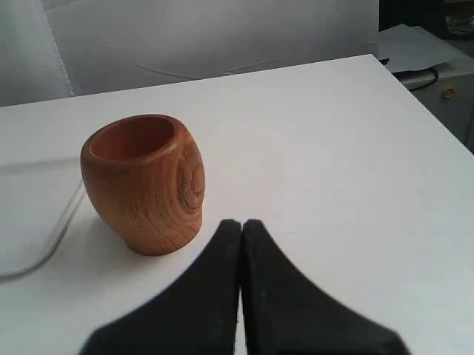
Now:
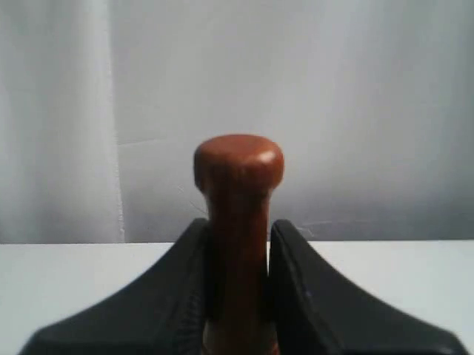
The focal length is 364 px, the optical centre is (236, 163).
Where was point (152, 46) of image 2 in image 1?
out of view
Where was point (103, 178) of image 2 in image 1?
[40, 44]
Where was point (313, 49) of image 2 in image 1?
out of view
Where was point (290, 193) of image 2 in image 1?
[215, 40]
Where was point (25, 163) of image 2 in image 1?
out of view
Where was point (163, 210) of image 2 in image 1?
[105, 71]
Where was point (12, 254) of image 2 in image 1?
out of view
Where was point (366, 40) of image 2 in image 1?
out of view
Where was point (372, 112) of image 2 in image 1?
out of view
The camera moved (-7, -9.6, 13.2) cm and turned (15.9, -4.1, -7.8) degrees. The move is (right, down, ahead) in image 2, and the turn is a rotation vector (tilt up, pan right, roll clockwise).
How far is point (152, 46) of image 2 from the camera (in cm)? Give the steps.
Match in image 1: out of view, so can't triangulate
Depth by eye ≈ 57.9 cm
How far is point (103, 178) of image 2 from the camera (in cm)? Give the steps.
Match in image 1: (40, 44)
Lens distortion: small
Without the rotation = (40, 44) rotated by (-15.9, 4.1, 7.8) degrees = (92, 130)
Parallax in y = 130 - 178 = -48 px
Pixels from centre = 130 - 163 = -33 px
Depth = (focal length · move down - pixels from centre · move ahead) / parallax = (364 · (-9.6) - (-33) · 13.2) / (-48) = (-3494.4 - (-435.6)) / (-48) = -3058.8 / (-48) = 63.7 cm
